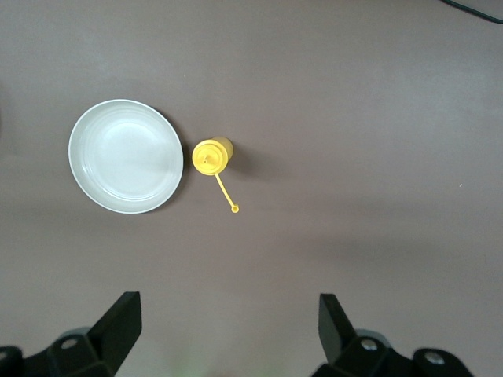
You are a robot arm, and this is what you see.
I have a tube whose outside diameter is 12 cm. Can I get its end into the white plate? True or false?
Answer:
true
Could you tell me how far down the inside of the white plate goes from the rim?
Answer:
2 cm
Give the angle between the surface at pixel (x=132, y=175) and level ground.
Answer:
1 deg
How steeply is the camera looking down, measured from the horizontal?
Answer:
77 deg
